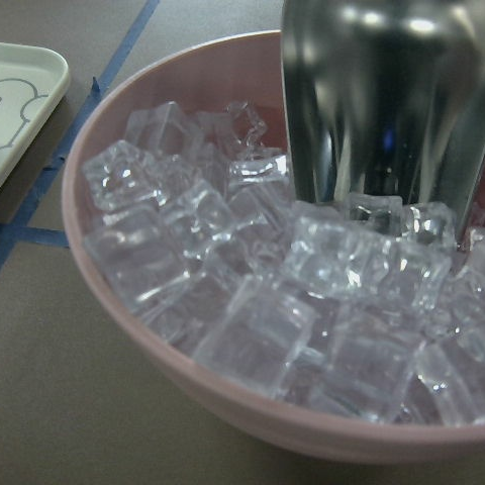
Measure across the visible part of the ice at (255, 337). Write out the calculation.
Real size ≈ 2.7 cm
Opposite edges: (232, 380), (279, 294)
Size in pixels = sqrt((279 - 232)^2 + (380 - 294)^2) = 98 px
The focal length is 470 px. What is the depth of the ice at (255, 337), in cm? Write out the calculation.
Distance = focal length * real size / size in pixels = 470 * 2.7 / 98 = 12.9 cm
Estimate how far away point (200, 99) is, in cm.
20.2
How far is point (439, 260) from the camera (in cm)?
14.1
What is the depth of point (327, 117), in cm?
18.6
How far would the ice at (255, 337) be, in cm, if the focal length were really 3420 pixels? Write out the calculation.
Distance = focal length * real size / size in pixels = 3420 * 2.7 / 98 = 94.2 cm
